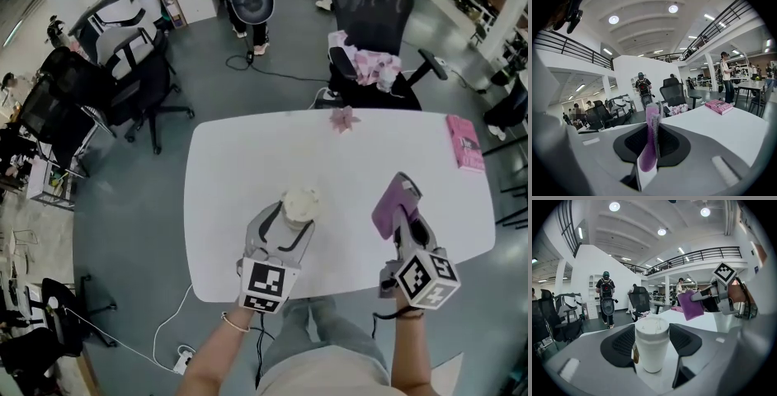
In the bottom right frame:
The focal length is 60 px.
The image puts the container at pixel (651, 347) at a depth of 0.08 m.
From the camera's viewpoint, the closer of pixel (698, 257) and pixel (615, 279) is pixel (615, 279).
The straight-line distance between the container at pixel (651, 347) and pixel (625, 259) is 9.05 m.
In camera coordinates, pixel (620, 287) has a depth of 2.96 m.
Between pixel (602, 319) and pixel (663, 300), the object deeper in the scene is pixel (663, 300).
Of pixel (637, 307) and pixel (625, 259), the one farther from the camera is pixel (625, 259).
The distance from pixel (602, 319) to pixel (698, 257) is 6.70 m.
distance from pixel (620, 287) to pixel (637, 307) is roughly 2.44 m
